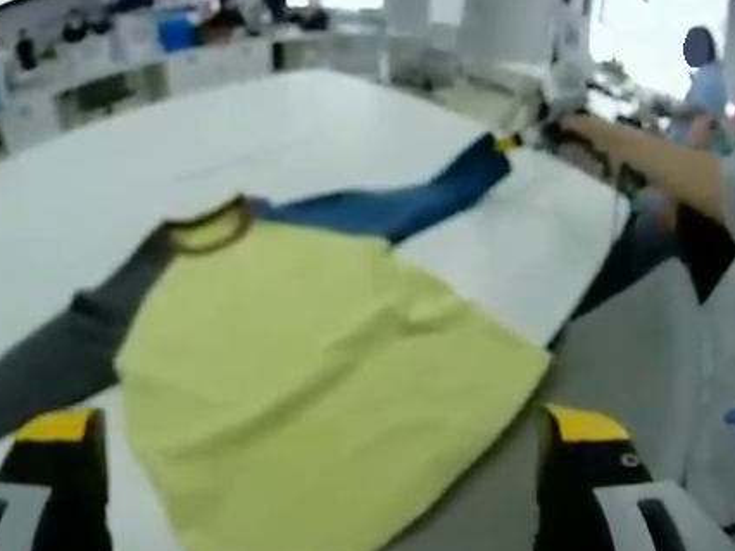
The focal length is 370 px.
Is the spot at column 133, row 235 nearer the camera than the spot at column 459, row 344 is?
(A) Yes
(B) No
B
distance camera the spot at column 504, row 468
(A) 266 mm
(B) 159 mm
A
Find the real distance, not the image one, between the spot at column 459, row 344 and the spot at column 466, row 303.
(A) 178 mm
(B) 33 mm
(C) 102 mm
(D) 58 mm
D
Which one is closer up, the spot at column 49, row 99 or the spot at column 466, row 303?
(A) the spot at column 49, row 99
(B) the spot at column 466, row 303
B
Range to the spot at column 490, row 548?
(A) 406 mm
(B) 778 mm
(C) 212 mm
C
